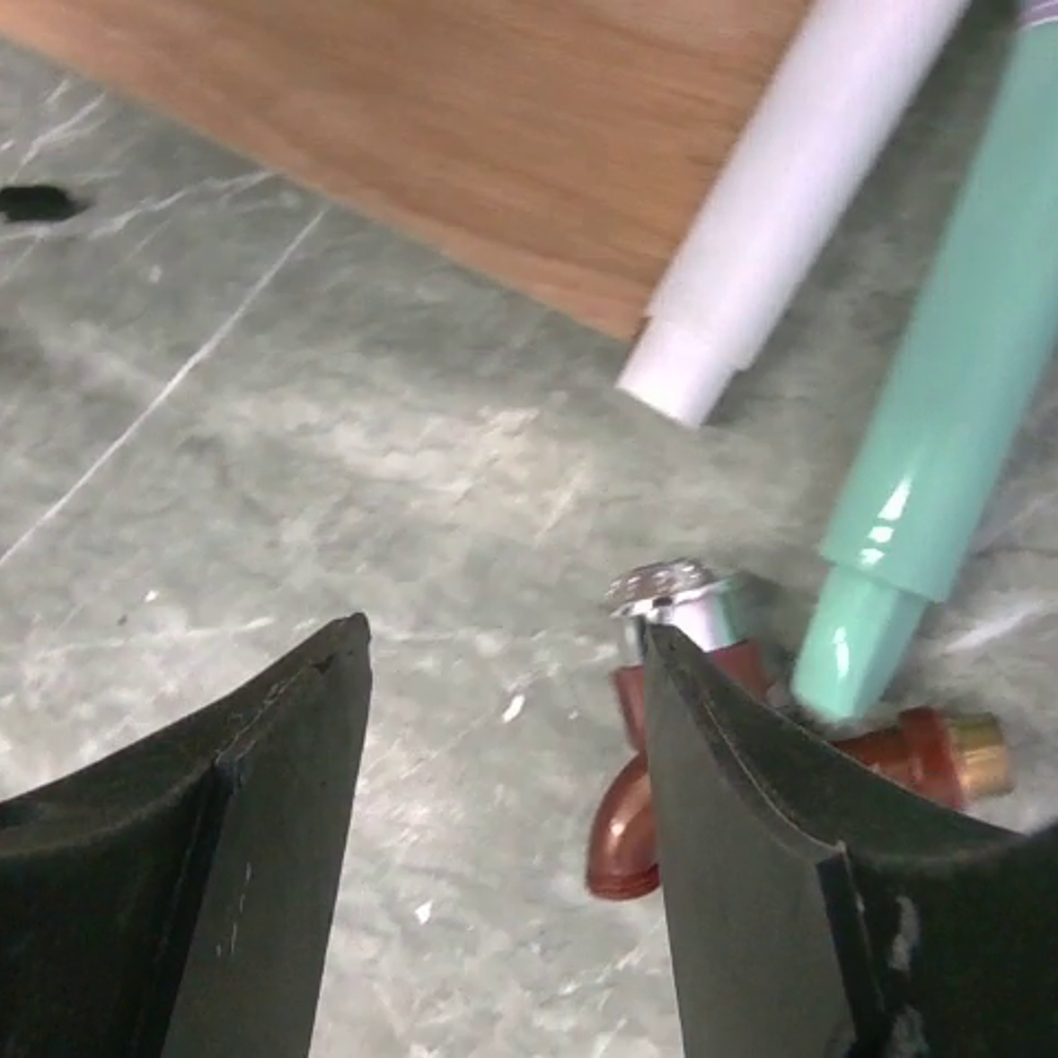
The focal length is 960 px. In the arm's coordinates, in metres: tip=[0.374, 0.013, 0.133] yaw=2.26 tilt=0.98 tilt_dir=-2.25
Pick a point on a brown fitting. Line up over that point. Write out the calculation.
Brown fitting: at (618, 838)
Going straight down, the gripper lands at: (648, 623)
Gap right in the image ≈ -0.005 m
Gap up in the image ≈ -0.054 m
Image right, in the arm's axes = (cos(yaw), sin(yaw)) = (cos(2.26), sin(2.26)) = (-0.636, 0.772)
Image up, in the arm's axes = (-sin(yaw), cos(yaw)) = (-0.772, -0.636)
Move = gap right * image right + gap up * image up = -0.005 * (-0.636, 0.772) + (-0.054) * (-0.772, -0.636) = (0.045, 0.030) m
Goal = tip + move = (0.374, 0.013) + (0.045, 0.030) = (0.419, 0.043) m
Distance to move = sqrt(0.045^2 + 0.030^2) = 0.054 m
Lined up to begin with (within 0.02 m)? 0.054 >= 0.02, so no
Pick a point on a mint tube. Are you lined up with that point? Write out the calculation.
Mint tube: at (964, 419)
Going straight down, the gripper lands at: (648, 623)
Gap right in the image ≈ 0.080 m
Gap up in the image ≈ 0.047 m
Image right, in the arm's axes = (cos(yaw), sin(yaw)) = (cos(2.26), sin(2.26)) = (-0.636, 0.772)
Image up, in the arm's axes = (-sin(yaw), cos(yaw)) = (-0.772, -0.636)
Move = gap right * image right + gap up * image up = 0.080 * (-0.636, 0.772) + 0.047 * (-0.772, -0.636) = (-0.087, 0.032) m
Goal = tip + move = (0.374, 0.013) + (-0.087, 0.032) = (0.287, 0.045) m
Distance to move = sqrt((-0.087)^2 + 0.032^2) = 0.093 m
Lined up (within 0.02 m)? 0.093 >= 0.02, so no
